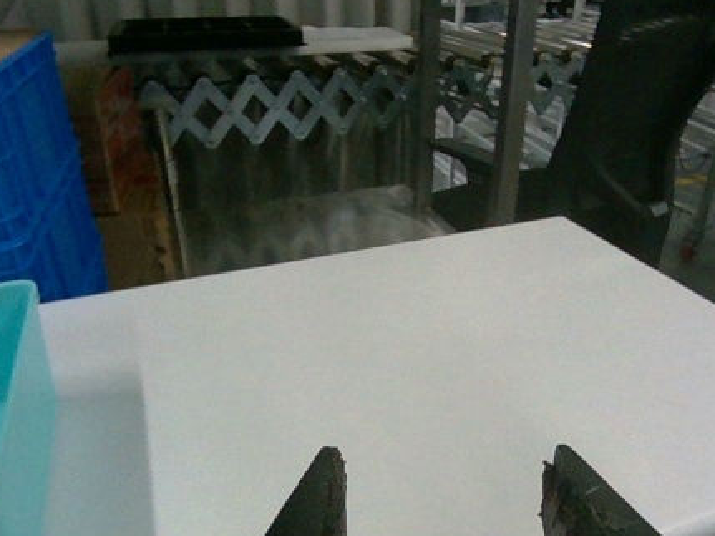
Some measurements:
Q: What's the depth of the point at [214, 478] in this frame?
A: Around 45 cm
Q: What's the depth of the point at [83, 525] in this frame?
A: Around 42 cm
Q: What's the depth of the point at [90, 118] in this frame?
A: Around 107 cm
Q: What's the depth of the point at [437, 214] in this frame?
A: Around 159 cm
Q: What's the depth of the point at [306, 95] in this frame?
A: Around 168 cm
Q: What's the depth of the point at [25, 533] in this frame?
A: Around 37 cm
